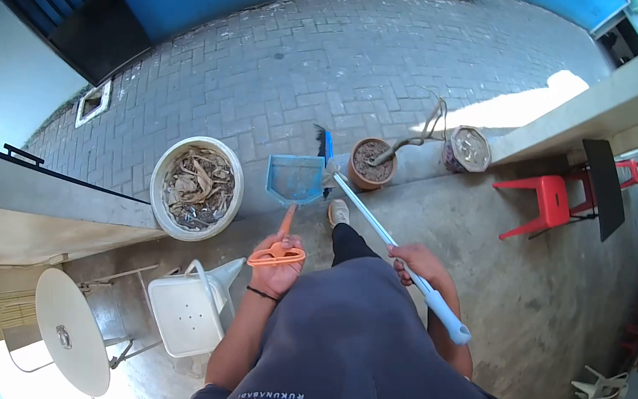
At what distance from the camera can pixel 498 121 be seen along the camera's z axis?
183.3cm

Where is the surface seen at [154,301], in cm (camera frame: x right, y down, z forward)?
(-70.3, 42.0, 87.2)

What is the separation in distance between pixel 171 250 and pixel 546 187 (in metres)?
2.234

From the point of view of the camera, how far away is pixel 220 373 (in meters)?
0.323

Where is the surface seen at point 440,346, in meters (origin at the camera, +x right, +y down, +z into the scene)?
(0.206, 0.244, 0.350)

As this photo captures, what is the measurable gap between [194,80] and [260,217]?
3.997 feet

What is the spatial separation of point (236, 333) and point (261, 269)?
125 millimetres

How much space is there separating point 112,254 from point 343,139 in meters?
1.829

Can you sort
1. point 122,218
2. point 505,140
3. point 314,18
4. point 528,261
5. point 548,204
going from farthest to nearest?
1. point 314,18
2. point 528,261
3. point 505,140
4. point 548,204
5. point 122,218

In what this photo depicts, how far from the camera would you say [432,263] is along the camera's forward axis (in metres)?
0.418

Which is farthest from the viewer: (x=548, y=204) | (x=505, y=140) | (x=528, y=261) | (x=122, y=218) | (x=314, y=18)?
(x=314, y=18)

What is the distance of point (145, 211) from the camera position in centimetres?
102.4

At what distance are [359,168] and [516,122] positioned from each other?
1.787m

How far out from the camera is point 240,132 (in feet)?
5.420

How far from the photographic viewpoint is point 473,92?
1.950 metres

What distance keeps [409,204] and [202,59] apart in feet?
6.257

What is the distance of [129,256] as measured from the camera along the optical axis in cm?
134.9

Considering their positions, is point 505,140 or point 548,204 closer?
point 548,204

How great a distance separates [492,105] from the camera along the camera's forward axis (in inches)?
76.87

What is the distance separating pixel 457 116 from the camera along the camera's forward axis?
1.756 metres

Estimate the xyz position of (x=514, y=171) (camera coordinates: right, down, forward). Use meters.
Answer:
(1.442, -0.237, 1.507)

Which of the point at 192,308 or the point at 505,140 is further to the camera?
the point at 505,140

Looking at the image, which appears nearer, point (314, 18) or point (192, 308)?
point (192, 308)
